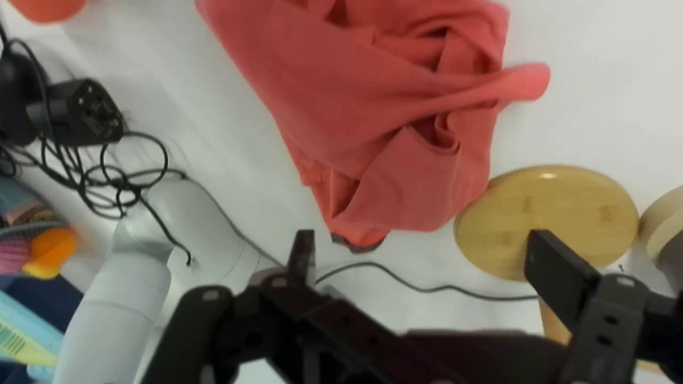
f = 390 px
the point at (x=65, y=167) z distance from camera ... 42.4cm.
the point at (x=332, y=228) range from camera ... 43.4cm.
the point at (x=459, y=70)/the point at (x=583, y=223) closer to camera ... The point at (x=459, y=70).
